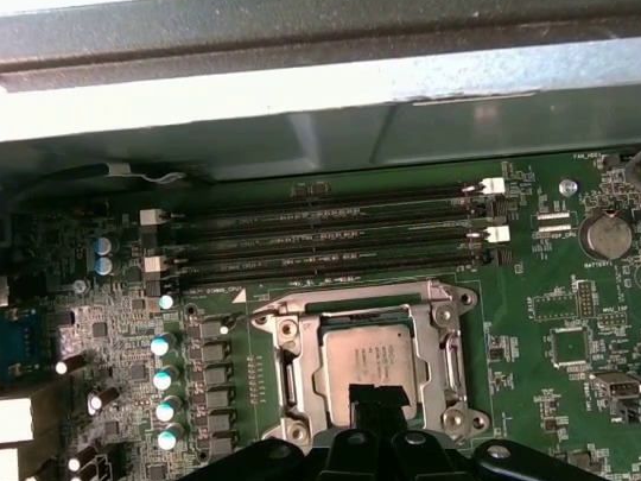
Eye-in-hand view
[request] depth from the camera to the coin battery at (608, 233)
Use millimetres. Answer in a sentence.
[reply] The camera sees the coin battery at (608, 233) at a depth of 210 mm.
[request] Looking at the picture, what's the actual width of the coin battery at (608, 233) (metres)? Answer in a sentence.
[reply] The breadth of the coin battery at (608, 233) is about 0.023 m.
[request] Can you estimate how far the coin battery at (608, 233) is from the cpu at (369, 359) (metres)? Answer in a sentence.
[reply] Between the cpu at (369, 359) and the coin battery at (608, 233), the distance is 0.121 m.
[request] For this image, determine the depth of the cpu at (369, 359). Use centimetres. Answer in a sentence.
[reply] The range from the camera to the cpu at (369, 359) is 20.5 cm.
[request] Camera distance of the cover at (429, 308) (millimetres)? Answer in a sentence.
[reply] The cover at (429, 308) lies at roughly 207 mm from the camera.
